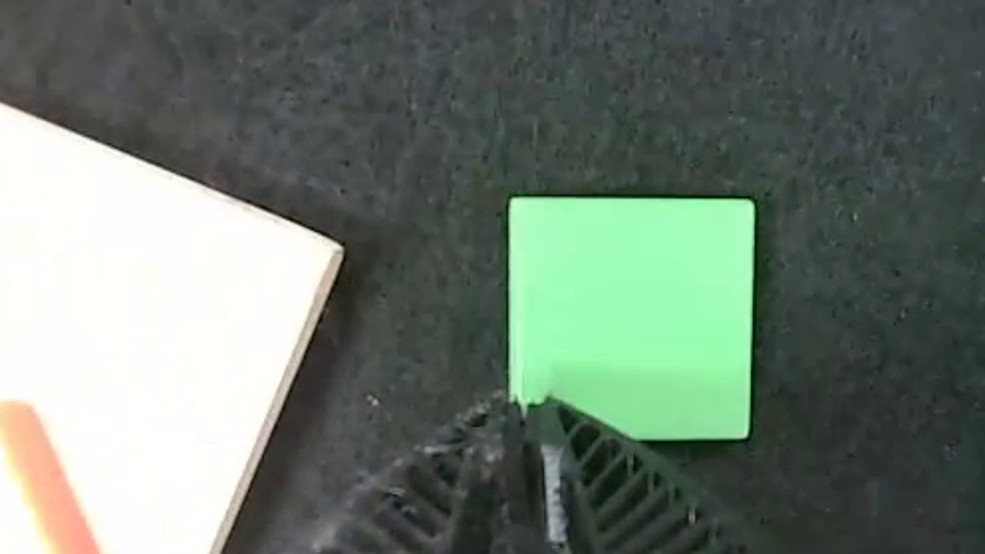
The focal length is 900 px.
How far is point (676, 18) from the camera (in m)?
0.137
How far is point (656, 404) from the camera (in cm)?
13.4
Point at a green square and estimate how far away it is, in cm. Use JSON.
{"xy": [632, 288], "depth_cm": 13.3}
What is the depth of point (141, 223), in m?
0.132
